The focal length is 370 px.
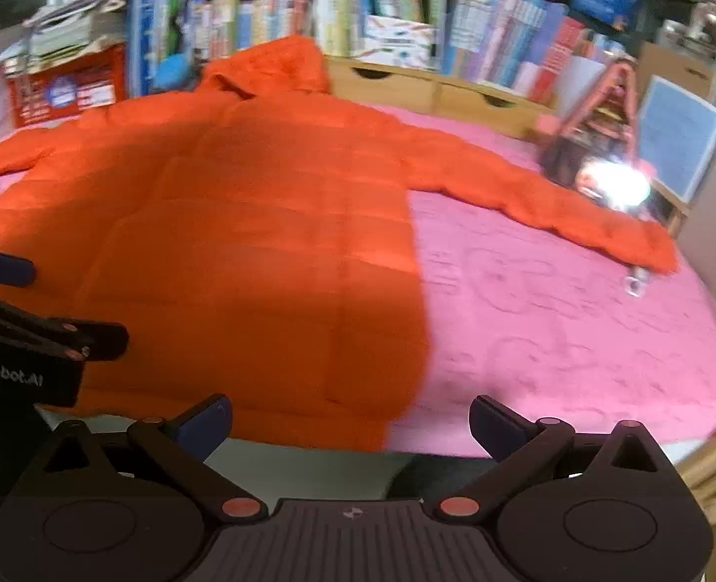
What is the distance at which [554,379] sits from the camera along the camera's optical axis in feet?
0.678

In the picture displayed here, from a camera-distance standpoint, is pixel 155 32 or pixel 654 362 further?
pixel 155 32

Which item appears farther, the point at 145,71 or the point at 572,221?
the point at 145,71

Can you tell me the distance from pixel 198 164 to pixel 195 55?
0.467m

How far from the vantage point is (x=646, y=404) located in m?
0.198

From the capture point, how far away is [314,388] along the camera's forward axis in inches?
6.45

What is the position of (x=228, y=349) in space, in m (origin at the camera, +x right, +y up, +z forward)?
(-0.062, -0.028, 0.170)

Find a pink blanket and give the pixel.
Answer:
(568, 316)

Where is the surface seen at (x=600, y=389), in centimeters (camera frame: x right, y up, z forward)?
(16.3, -6.3, 20.4)

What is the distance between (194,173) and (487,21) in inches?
23.10

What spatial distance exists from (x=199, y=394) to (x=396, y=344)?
3.90 inches

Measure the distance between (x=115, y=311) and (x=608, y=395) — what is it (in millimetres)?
308

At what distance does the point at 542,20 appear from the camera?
1.653 ft

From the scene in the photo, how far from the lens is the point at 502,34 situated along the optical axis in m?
0.536

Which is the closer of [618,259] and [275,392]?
[275,392]

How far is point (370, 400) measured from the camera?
0.540ft

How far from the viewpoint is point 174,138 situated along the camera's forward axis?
1.174 feet

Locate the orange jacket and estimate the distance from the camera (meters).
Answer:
(255, 247), 0.223 meters

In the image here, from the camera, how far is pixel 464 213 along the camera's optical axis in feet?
1.144
